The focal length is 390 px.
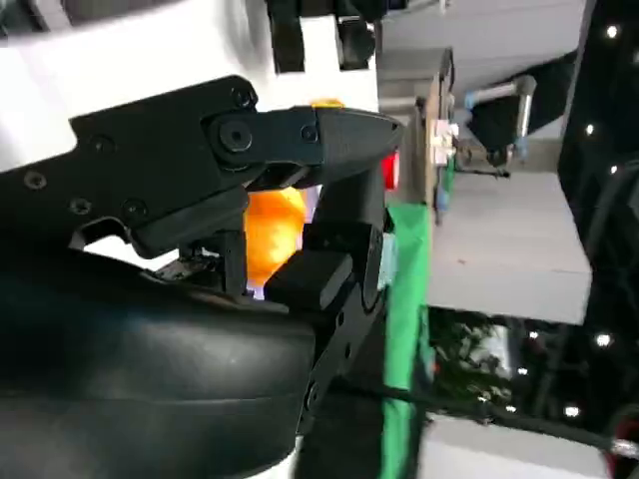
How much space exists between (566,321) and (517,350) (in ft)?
5.454

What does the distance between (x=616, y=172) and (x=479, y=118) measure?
1.848 meters

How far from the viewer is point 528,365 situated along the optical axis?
4.179 m

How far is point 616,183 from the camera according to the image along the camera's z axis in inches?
130.69

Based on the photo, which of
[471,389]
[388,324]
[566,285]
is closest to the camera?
[388,324]

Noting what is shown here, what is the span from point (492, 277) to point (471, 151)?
0.958 m

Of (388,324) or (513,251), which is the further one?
(513,251)

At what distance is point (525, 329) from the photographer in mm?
3946

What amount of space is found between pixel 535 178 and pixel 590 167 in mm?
538

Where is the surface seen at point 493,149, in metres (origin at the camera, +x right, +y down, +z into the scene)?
(1.042, -0.564, 2.332)

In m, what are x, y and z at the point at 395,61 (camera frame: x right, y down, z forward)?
(0.462, -1.105, 2.361)

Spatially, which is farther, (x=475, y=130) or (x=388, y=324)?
(x=475, y=130)

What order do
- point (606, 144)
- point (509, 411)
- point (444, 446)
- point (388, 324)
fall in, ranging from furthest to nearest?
point (606, 144)
point (444, 446)
point (388, 324)
point (509, 411)

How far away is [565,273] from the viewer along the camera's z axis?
242.1 cm

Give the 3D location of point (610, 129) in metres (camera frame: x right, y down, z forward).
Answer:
(2.337, -0.918, 3.111)

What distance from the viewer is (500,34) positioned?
2.463m

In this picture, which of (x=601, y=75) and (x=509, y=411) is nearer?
(x=509, y=411)

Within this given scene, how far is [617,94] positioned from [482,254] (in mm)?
1765

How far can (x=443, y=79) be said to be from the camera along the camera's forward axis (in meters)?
1.991

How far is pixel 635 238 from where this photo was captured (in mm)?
3411

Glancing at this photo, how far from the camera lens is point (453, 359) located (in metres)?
3.989

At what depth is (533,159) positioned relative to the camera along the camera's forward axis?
3.337m

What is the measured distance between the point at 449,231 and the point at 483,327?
5.940 feet
